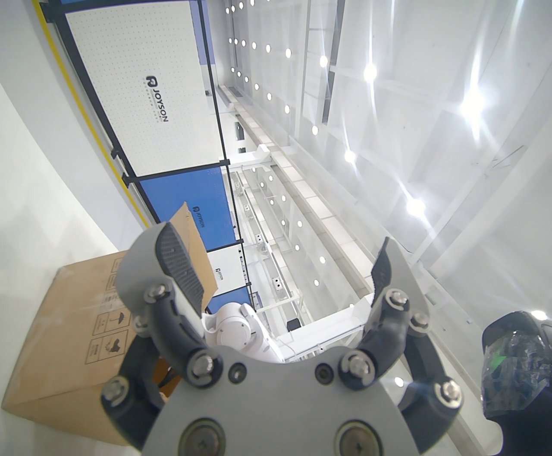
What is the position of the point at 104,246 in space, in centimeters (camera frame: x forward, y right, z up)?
(49.9, -44.8, -4.8)

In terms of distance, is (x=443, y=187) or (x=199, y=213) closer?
(x=199, y=213)

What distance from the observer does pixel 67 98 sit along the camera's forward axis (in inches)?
57.01

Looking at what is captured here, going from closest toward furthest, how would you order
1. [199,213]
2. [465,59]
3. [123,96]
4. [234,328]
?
1. [234,328]
2. [123,96]
3. [199,213]
4. [465,59]

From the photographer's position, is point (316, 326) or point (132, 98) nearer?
point (132, 98)

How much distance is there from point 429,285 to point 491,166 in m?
3.837

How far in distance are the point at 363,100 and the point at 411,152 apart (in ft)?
7.719

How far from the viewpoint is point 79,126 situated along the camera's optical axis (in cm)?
156.7

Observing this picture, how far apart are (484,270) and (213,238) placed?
656.8 centimetres

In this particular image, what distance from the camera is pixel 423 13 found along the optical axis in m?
4.159

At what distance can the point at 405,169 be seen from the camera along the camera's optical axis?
6.113 metres

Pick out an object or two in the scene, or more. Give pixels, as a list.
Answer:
- outer side wall (73, 329)

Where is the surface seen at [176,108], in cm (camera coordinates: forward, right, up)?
(200.5, -105.6, 119.2)

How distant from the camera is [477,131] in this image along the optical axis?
4306 millimetres

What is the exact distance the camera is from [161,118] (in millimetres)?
2012

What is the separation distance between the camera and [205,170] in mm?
2509

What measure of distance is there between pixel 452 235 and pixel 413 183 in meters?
1.834

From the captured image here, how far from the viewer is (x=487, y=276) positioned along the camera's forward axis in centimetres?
489.7
